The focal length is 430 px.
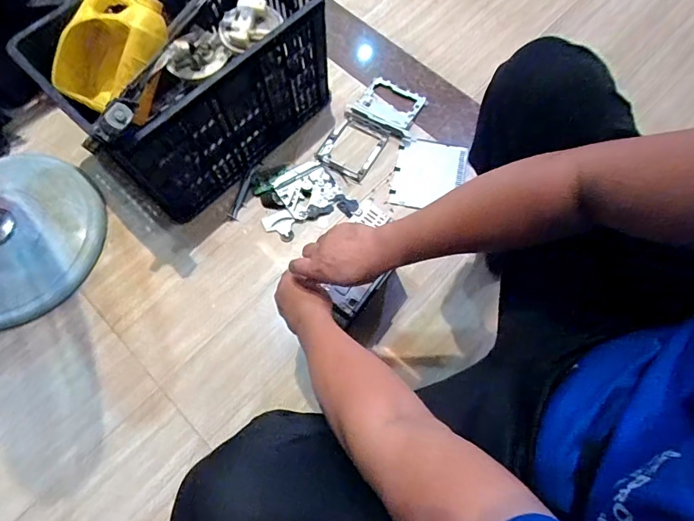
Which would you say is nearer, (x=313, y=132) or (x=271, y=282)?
(x=271, y=282)

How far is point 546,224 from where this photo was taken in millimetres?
432

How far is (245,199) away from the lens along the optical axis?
96.9cm

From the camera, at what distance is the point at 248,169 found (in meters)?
0.979

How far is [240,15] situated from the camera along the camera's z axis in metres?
0.783

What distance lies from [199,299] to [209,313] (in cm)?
3.6

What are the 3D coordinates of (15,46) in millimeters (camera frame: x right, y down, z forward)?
(-576, -371, 740)

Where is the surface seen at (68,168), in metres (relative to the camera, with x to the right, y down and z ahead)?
(-0.631, -0.207, 0.963)

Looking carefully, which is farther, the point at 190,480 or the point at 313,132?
the point at 313,132

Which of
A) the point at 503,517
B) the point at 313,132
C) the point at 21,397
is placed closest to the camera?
the point at 503,517

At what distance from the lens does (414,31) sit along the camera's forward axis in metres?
1.271

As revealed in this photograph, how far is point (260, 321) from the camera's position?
886 millimetres

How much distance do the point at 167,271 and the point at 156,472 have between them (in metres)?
0.389

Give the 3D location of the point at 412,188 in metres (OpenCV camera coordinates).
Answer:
(0.151, -0.168, 0.990)

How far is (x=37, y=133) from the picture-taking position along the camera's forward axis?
1.070 metres

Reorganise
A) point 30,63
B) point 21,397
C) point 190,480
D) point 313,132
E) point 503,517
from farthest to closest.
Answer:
point 313,132 → point 21,397 → point 30,63 → point 190,480 → point 503,517

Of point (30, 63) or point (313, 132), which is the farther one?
point (313, 132)

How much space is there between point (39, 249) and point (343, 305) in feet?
2.237

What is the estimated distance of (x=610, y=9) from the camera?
1329 millimetres

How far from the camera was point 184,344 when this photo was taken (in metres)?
0.865

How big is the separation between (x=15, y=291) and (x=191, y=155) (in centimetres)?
46.2

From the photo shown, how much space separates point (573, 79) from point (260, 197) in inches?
26.05

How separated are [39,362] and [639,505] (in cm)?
100.6
